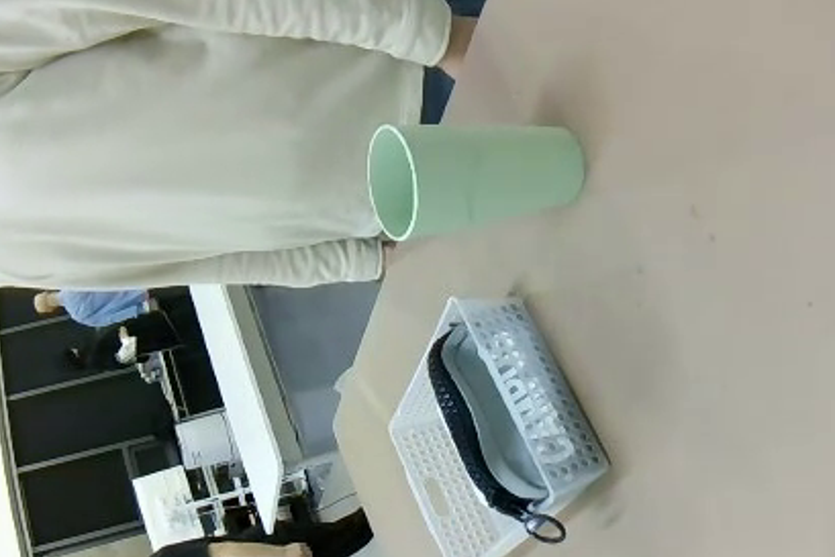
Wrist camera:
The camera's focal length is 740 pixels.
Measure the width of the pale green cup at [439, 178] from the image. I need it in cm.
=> 6.9 cm
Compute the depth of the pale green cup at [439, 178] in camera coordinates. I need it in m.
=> 0.471 m
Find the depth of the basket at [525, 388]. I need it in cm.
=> 59.9 cm
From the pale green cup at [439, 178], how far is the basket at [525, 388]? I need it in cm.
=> 19.9 cm
